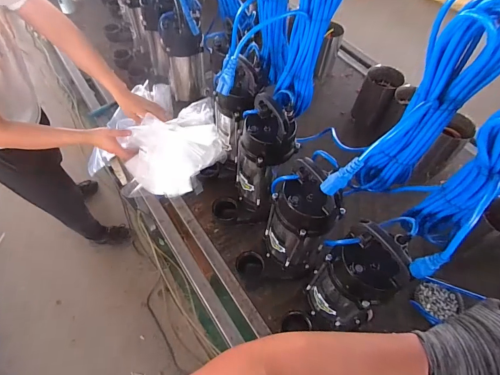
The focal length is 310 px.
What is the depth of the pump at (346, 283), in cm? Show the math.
Opposite edges: (284, 331), (389, 232)
Physical span ≈ 28.0 cm
Span in the image = √((389 - 284)² + (331 - 232)²) = 144 px
Distance from the camera = focal length · physical span / span in the image = 310 · 28.0 / 144 = 60.3 cm
